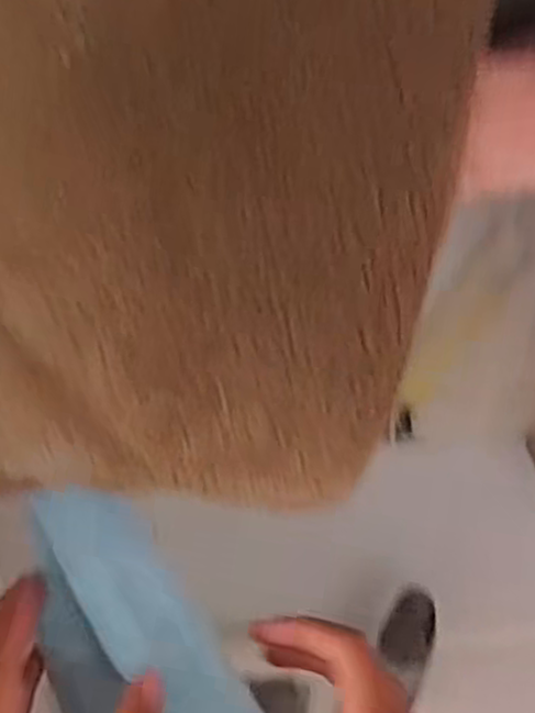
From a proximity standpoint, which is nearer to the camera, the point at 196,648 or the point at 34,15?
the point at 34,15

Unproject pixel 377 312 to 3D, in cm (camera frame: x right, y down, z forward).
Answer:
(3.2, -1.3, 25.7)

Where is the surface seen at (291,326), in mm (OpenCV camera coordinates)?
(7, -9, 263)

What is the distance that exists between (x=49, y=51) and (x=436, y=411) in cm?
30.6

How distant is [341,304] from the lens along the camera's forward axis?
25.6cm

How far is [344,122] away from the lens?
0.736 ft

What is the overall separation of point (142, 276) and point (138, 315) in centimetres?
1.4

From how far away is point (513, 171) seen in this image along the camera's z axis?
267mm

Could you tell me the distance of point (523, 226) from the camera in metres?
0.42

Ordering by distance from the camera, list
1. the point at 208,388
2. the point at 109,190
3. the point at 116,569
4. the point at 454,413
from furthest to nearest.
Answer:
the point at 454,413
the point at 116,569
the point at 208,388
the point at 109,190

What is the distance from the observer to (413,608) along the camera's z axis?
1.877 ft

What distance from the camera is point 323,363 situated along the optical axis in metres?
0.27

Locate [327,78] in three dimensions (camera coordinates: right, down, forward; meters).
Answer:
(0.015, -0.069, 0.217)

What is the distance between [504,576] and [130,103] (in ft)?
1.96

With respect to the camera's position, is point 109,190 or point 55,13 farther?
point 109,190

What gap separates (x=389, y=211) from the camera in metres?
0.24

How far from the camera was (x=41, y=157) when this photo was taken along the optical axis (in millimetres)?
221

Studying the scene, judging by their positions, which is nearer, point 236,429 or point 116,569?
point 236,429

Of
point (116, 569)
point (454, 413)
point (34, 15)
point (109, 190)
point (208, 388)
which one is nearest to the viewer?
point (34, 15)

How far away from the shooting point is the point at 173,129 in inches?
8.72

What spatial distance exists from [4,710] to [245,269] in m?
0.21

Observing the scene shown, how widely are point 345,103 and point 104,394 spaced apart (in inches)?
4.70

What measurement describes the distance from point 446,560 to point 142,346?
20.24 inches
